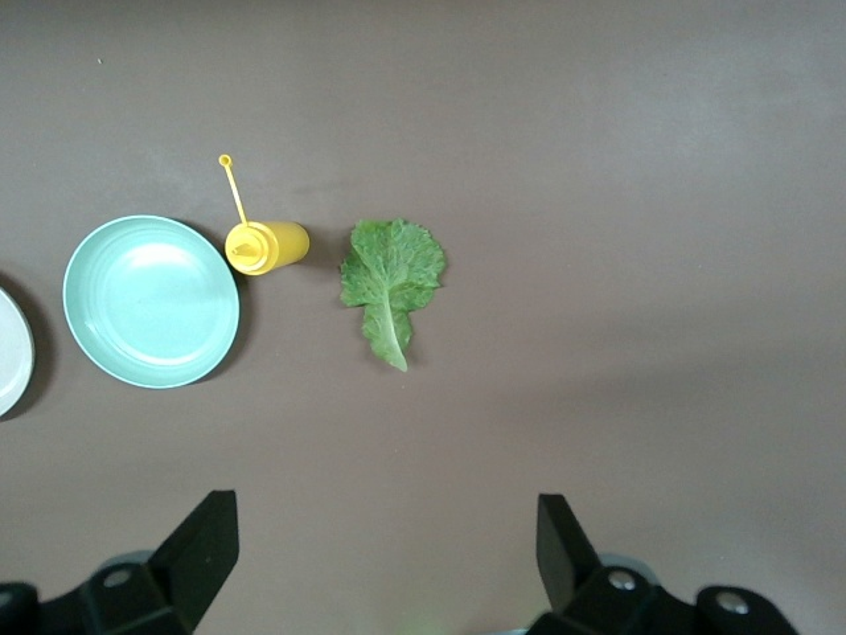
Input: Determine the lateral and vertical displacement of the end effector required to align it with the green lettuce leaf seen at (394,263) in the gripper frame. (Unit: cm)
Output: Shift 2.1 cm to the left and 7.4 cm up.
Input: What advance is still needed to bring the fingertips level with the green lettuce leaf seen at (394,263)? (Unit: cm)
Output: Roughly 43.0 cm ahead of the tips.
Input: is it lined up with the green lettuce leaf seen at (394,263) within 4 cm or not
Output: no
